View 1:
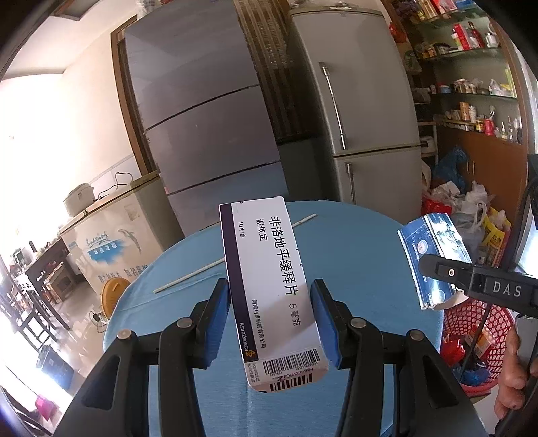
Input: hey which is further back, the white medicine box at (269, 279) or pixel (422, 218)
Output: Pixel (422, 218).
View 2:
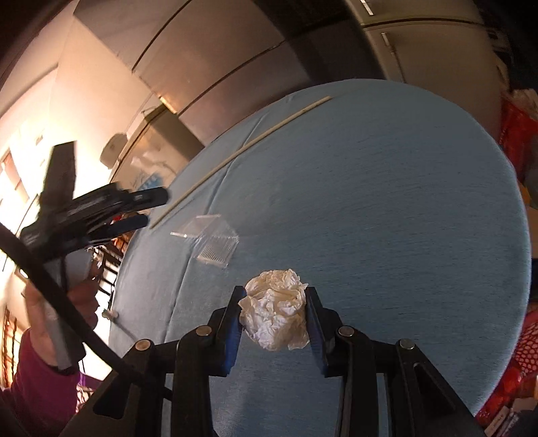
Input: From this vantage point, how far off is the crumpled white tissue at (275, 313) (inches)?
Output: 3.7 inches.
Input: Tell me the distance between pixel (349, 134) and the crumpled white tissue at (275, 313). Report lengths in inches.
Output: 10.2 inches.
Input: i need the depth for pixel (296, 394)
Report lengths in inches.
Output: 4.1 inches.
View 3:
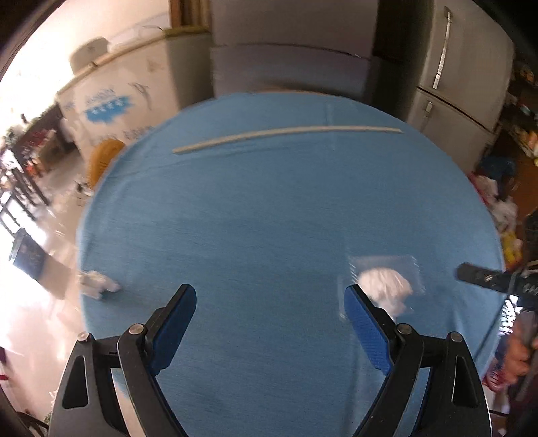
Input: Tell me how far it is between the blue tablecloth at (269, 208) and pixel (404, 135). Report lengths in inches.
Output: 18.6 inches.
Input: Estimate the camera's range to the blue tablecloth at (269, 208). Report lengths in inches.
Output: 10.4 inches.
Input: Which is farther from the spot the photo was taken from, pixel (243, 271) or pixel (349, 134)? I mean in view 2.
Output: Pixel (349, 134).
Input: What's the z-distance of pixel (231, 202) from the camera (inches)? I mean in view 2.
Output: 12.5 inches.
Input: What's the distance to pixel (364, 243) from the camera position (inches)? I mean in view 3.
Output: 9.2 inches.
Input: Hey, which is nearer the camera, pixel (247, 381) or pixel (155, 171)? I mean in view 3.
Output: Pixel (247, 381).
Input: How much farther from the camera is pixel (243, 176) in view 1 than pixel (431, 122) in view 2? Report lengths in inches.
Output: 27.7 inches.
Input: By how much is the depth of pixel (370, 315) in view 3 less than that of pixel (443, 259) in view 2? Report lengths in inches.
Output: 1.1 inches.
